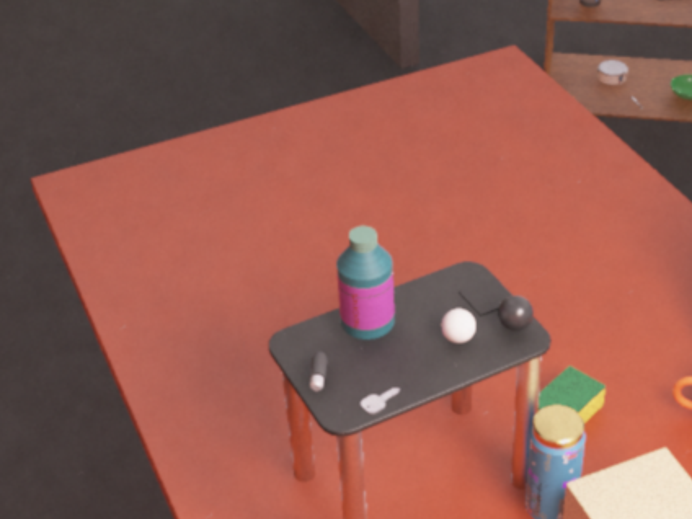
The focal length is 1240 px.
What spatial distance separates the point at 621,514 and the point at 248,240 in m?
0.79

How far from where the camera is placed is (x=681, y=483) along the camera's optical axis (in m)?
1.38

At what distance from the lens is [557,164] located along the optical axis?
2039 millimetres

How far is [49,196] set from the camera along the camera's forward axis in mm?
2039

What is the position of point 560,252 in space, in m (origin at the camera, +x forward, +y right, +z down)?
(1.863, 0.324, -0.011)

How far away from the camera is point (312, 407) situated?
4.323 ft

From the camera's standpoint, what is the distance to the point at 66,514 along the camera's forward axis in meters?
2.44

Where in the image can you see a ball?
(516, 312)

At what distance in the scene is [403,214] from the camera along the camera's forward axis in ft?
6.41

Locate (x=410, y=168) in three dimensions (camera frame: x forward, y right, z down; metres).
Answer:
(2.049, 0.107, -0.150)

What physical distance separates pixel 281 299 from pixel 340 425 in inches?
21.11

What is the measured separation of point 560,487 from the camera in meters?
1.42

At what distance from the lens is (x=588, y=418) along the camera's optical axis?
1.59m
